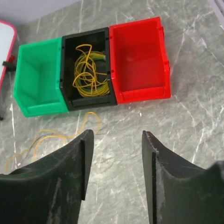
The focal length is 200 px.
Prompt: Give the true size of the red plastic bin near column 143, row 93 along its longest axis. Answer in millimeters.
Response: 183 millimeters.

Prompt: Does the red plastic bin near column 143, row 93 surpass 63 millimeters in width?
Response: Yes.

